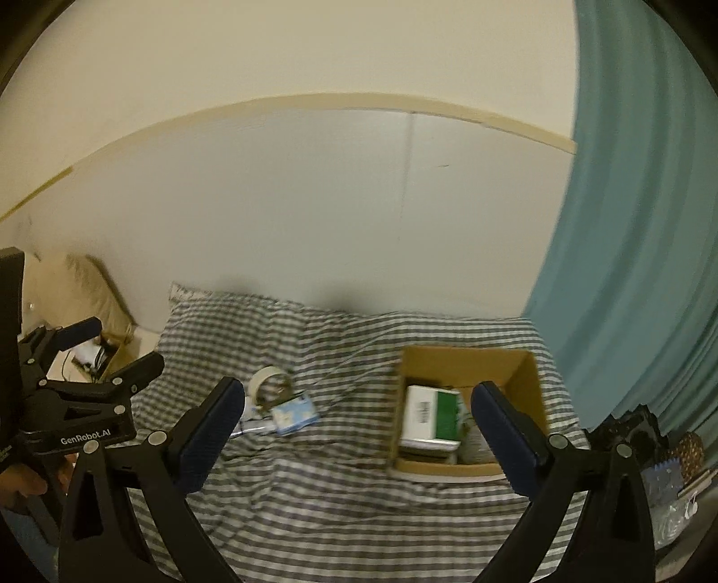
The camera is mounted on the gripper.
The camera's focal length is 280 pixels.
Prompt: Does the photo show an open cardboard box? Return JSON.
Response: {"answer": true}

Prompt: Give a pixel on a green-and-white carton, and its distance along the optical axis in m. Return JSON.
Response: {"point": [431, 415], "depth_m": 0.34}

